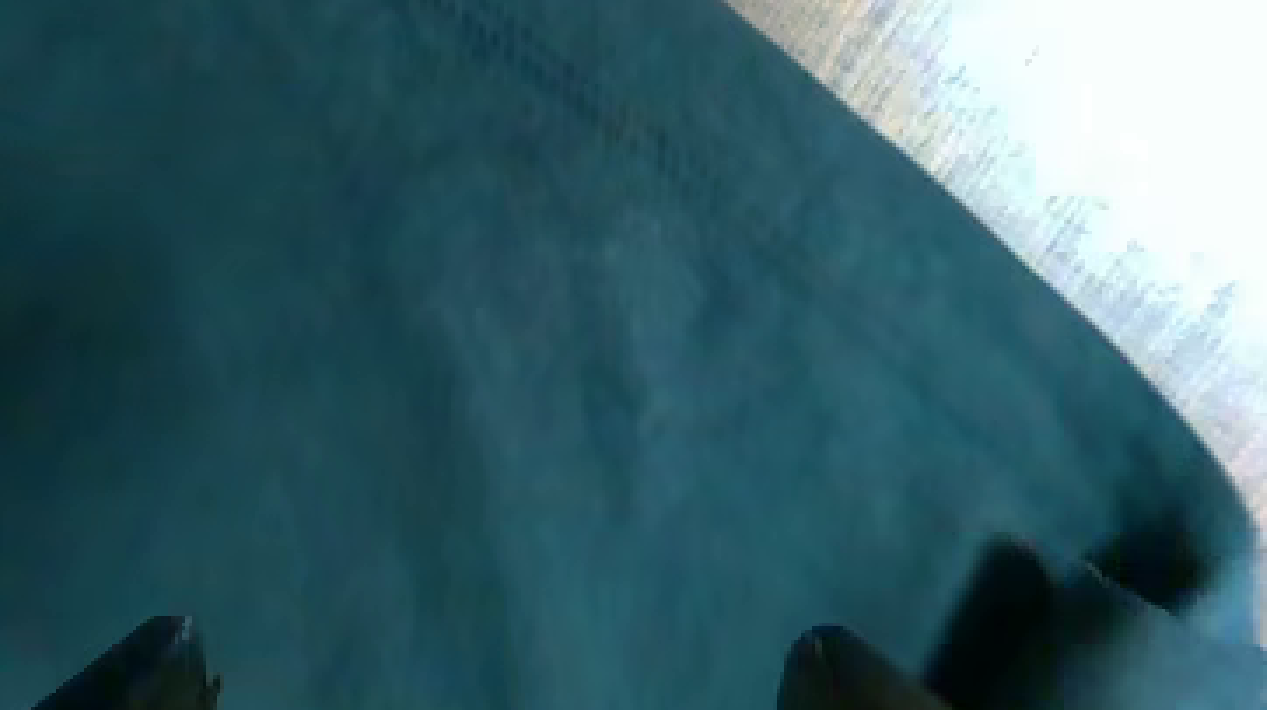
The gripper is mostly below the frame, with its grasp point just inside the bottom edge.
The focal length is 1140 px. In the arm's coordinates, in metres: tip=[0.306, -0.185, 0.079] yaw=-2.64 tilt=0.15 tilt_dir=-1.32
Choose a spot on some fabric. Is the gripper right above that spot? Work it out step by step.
Fabric: at (110, 215)
Spot straight below the gripper: (475, 332)
Gap right in the picture: about -0.055 m
Gap up in the picture: about 0.020 m
Picture right, in the arm's axes = (cos(yaw), sin(yaw)) = (cos(-2.64), sin(-2.64)) = (-0.877, -0.481)
Picture up, in the arm's axes = (-sin(yaw), cos(yaw)) = (0.481, -0.877)
Move = gap right * picture right + gap up * picture up = -0.055 * (-0.877, -0.481) + 0.020 * (0.481, -0.877) = (0.058, 0.009) m
New position = tip + move = (0.306, -0.185) + (0.058, 0.009) = (0.364, -0.176) m
Length of the move = sqrt(0.058^2 + 0.009^2) = 0.059 m
Lined up (within 0.02 m)? 0.059 >= 0.02, so no
